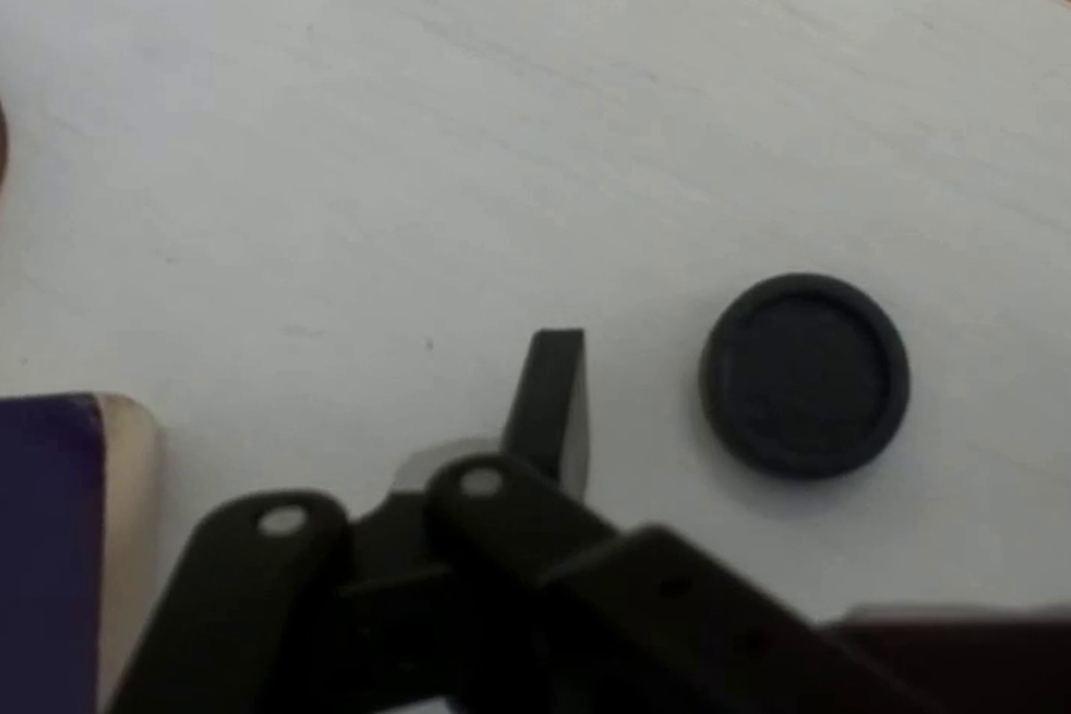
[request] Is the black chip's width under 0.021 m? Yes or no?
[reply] No.
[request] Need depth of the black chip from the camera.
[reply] It's roughly 0.167 m from the lens.
